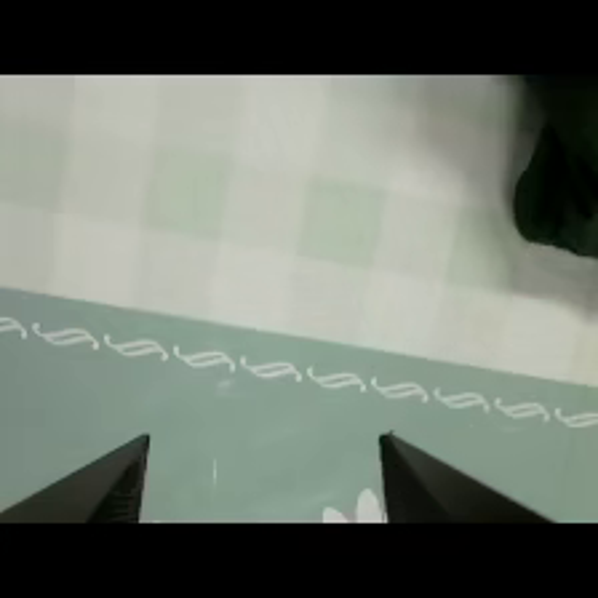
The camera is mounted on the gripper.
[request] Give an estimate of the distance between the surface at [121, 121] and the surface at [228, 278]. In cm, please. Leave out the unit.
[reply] 9.4
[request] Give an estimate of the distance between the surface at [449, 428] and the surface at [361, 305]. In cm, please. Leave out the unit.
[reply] 8.9
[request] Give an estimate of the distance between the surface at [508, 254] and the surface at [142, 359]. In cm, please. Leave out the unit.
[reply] 20.7
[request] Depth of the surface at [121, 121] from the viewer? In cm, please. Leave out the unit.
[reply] 30.4
